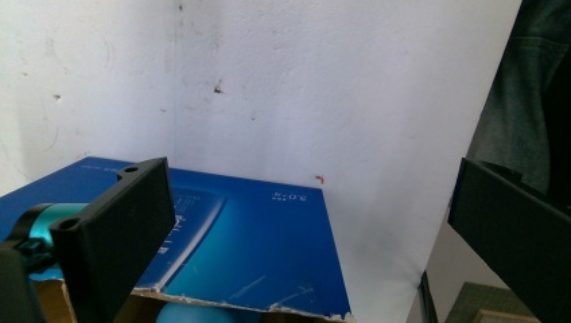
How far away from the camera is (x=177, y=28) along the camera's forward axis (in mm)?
259

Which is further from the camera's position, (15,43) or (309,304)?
(15,43)

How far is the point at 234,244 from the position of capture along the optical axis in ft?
0.660

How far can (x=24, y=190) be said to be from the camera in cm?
22.4

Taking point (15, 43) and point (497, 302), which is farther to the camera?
point (497, 302)

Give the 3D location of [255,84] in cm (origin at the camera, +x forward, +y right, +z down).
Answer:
(27.5, -2.9, -7.3)

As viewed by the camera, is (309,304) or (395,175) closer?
(309,304)

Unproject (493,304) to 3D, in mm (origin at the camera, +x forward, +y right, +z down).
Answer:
(1182, 847, 584)

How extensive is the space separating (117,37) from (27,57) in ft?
0.289

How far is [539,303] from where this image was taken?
68mm

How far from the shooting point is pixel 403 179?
30.9 centimetres

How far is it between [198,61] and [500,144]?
371 millimetres

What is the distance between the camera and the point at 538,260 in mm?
68

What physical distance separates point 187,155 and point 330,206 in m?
0.160

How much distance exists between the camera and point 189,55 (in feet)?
0.875

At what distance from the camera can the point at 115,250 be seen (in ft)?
0.224

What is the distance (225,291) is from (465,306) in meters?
1.381

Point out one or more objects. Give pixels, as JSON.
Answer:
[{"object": "bottle", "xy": [195, 315]}]
